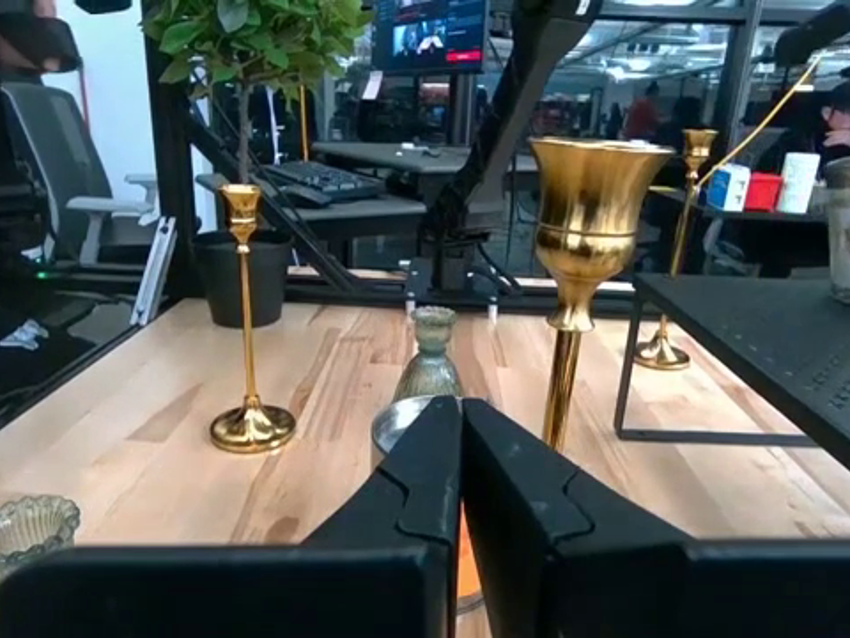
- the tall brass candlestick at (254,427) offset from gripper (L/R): left: 5 inches
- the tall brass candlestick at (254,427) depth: 18 inches
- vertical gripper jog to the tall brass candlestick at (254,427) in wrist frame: down: 7 inches
